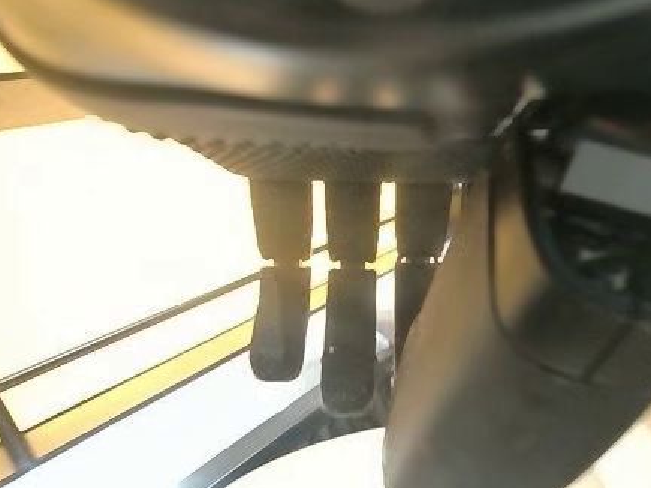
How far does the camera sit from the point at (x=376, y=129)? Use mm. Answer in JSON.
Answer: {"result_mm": 63}
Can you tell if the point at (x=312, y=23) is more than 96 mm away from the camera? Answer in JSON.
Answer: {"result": false}
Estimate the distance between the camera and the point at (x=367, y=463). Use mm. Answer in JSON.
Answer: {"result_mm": 249}
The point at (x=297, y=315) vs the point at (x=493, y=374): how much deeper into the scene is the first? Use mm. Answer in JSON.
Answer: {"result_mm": 78}
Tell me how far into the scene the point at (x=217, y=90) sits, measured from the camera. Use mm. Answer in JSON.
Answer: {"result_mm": 60}
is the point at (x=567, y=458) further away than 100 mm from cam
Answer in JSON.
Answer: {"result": false}
